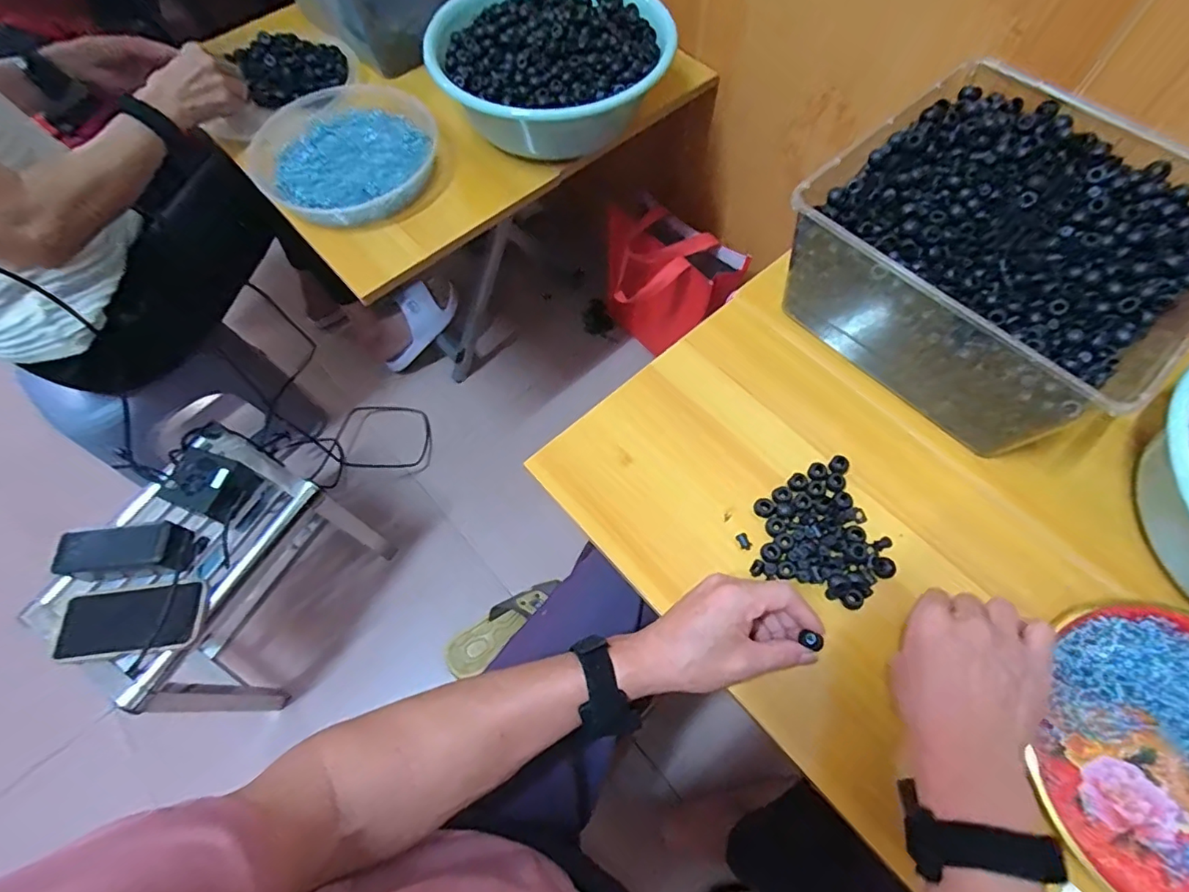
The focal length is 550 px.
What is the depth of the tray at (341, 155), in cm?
71.3
